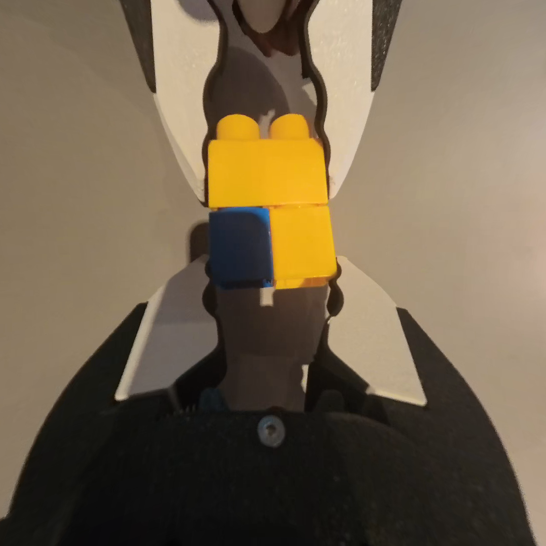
Depth reading at the spot at (114, 271)?
A) 0.073 metres B) 0.645 metres C) 0.152 metres D) 0.313 metres
C) 0.152 metres
Which is the closer of the two, the spot at (112, 341) or the spot at (233, 388)?
A) the spot at (233, 388) B) the spot at (112, 341)
B) the spot at (112, 341)
Tell me whether the spot at (117, 309) is closer to the camera than the spot at (382, 238).
A) Yes B) No
A) Yes
Based on this photo, what's the distance between the spot at (382, 238) and the spot at (114, 271)?
A) 0.370 metres B) 0.196 metres C) 0.104 metres
B) 0.196 metres
Would you say the spot at (536, 418) lies more than 0.094 metres from where the camera is?
A) Yes B) No
A) Yes
What distance is the spot at (332, 25) from the camera at?
A) 0.063 metres B) 0.094 metres C) 0.042 metres D) 0.140 metres
B) 0.094 metres
Estimate the true distance between the spot at (112, 341) and the spot at (536, 418).
A) 0.288 metres B) 0.564 metres
A) 0.288 metres
how far apart the spot at (233, 388) and the spot at (332, 25)
A) 0.546 metres B) 0.193 metres C) 0.325 metres D) 0.115 metres
B) 0.193 metres
